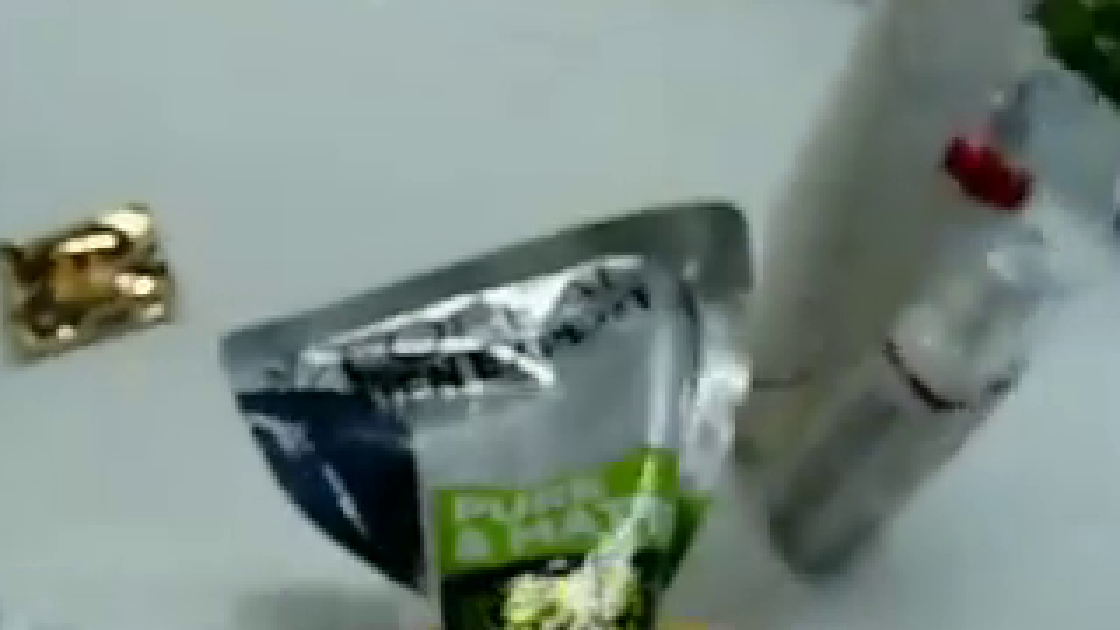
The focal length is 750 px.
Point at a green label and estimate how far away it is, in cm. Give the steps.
Pixel: (621, 502)
Opposite edges: (436, 525), (675, 496)
Size in pixels = sqrt((675 - 436)**2 + (525 - 496)**2) = 241 px
Actual size ~ 3.6 cm
Depth = focal length * actual size / size in pixels = 750 * 3.6 / 241 = 11.2 cm
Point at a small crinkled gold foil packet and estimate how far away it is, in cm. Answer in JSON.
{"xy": [92, 278], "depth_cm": 22.9}
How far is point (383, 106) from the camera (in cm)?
37.1
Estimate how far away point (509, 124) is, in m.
0.39
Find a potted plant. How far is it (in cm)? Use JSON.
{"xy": [1111, 12], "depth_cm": 65.1}
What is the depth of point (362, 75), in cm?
39.2
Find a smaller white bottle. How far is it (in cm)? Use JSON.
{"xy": [950, 362], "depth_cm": 17.0}
